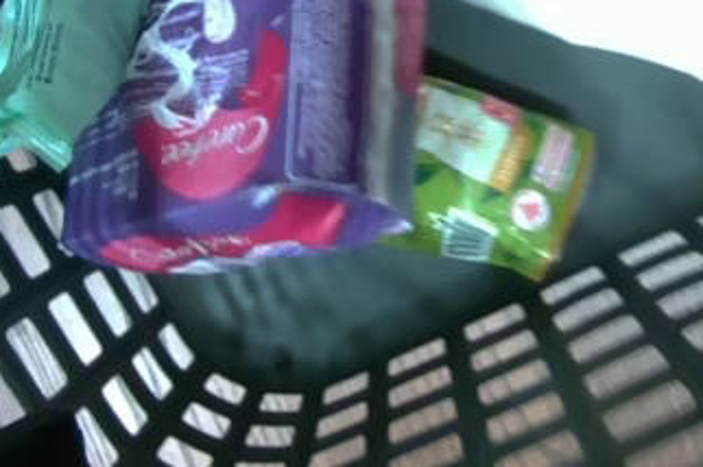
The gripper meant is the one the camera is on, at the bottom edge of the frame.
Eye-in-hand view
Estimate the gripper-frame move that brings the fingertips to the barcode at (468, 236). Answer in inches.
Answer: 0.4 inches right, then 2.4 inches down, then 6.7 inches forward
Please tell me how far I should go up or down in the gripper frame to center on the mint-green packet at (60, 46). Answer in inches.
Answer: 1.0 inches up
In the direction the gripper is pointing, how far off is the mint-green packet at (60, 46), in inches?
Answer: About 4.8 inches
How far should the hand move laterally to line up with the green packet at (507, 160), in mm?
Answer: 24 millimeters right
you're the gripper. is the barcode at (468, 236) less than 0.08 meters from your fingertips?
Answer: Nope
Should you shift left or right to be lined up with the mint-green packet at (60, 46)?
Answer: Left
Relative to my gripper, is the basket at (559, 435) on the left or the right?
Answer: Right
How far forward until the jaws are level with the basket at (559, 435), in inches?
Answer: About 3.9 inches
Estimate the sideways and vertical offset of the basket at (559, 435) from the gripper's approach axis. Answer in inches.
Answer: 1.5 inches right, then 3.8 inches down
